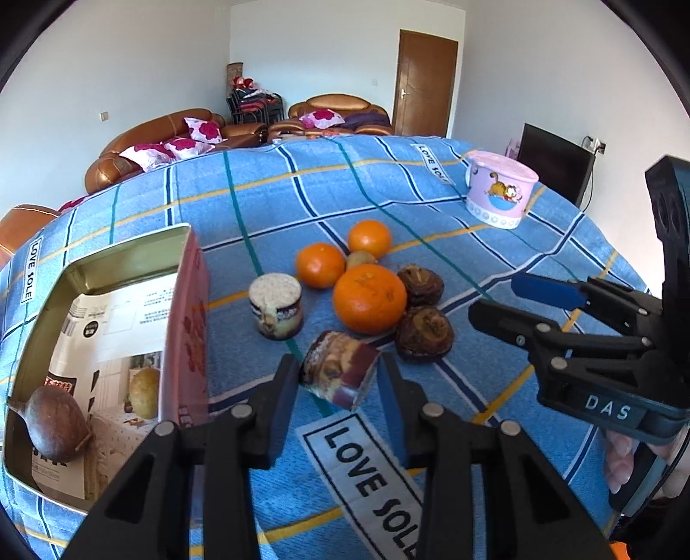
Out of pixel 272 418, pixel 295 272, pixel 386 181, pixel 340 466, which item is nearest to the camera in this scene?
pixel 272 418

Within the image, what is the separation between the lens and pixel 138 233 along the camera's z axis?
0.733 ft

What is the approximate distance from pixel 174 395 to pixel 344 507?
0.305 ft

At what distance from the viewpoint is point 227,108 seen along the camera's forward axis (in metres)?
2.931

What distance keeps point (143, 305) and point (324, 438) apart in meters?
0.175

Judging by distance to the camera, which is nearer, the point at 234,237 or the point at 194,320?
the point at 194,320

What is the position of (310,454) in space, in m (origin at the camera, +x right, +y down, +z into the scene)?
(-0.013, 0.078, 0.112)

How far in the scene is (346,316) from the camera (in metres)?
0.158

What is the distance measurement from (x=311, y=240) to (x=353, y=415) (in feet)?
0.544

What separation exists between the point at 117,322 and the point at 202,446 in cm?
17.2

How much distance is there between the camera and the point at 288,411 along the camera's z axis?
95mm

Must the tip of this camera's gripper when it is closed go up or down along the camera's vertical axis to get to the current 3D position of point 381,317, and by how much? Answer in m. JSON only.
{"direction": "up", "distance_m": 0.022}

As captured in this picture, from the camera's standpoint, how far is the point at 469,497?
0.136 ft

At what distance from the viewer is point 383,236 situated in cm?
21.1

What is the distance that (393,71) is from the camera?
2738 mm

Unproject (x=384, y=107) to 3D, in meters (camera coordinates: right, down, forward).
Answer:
(0.694, -2.785, 3.140)

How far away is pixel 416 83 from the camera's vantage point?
2841mm

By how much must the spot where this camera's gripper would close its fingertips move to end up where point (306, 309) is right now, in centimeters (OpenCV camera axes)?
(-2.1, -2.5, 5.4)

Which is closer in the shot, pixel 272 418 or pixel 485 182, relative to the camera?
pixel 272 418

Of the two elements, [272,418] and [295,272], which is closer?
[272,418]

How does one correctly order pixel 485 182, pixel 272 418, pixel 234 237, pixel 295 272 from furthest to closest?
pixel 485 182 → pixel 234 237 → pixel 295 272 → pixel 272 418

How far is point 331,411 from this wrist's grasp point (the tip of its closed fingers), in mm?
27

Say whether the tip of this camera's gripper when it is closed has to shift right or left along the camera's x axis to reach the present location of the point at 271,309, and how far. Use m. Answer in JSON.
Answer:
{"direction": "left", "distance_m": 0.038}

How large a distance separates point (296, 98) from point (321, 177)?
3.990 meters

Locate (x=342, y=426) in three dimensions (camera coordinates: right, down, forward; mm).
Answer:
(3, 68, 125)

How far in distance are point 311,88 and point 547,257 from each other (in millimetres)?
4121

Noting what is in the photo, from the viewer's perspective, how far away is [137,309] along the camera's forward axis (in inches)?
6.78
